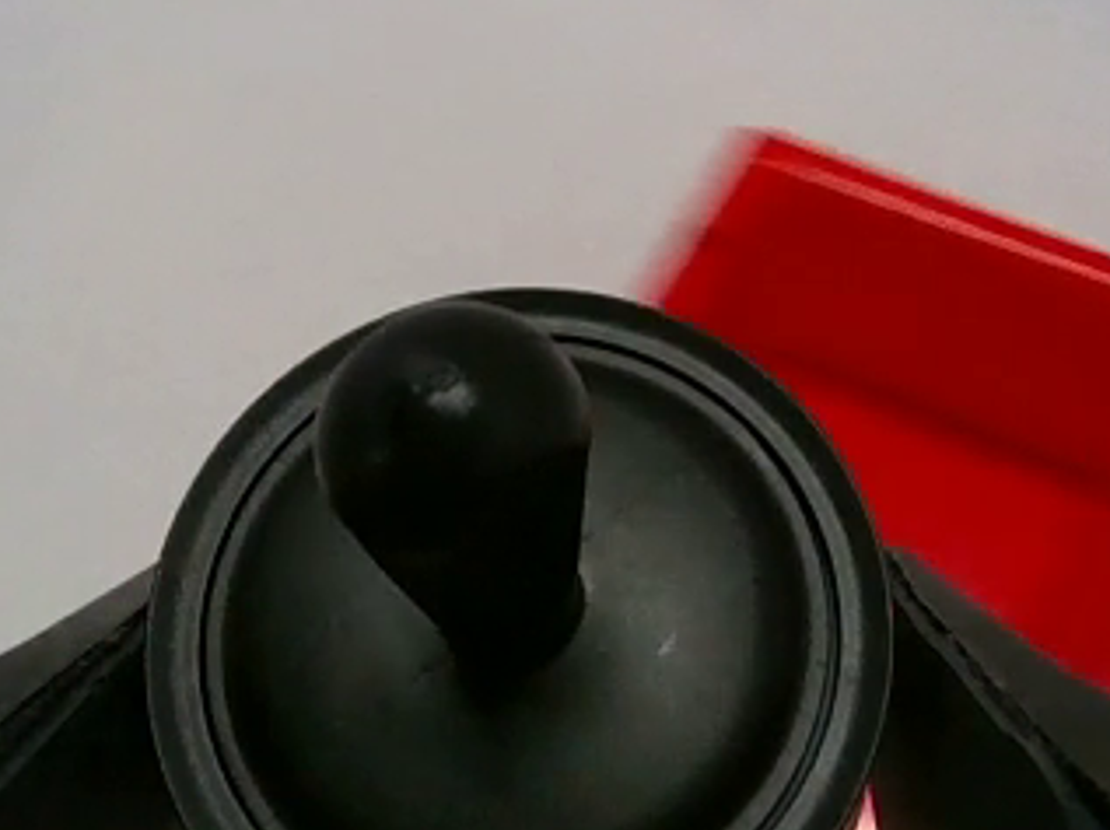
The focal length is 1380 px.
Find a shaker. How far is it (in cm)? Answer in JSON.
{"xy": [523, 656], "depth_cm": 10.5}
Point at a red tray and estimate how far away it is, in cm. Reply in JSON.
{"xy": [996, 341], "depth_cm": 32.6}
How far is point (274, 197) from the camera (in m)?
0.44
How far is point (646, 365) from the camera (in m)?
0.12
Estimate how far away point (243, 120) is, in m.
0.45
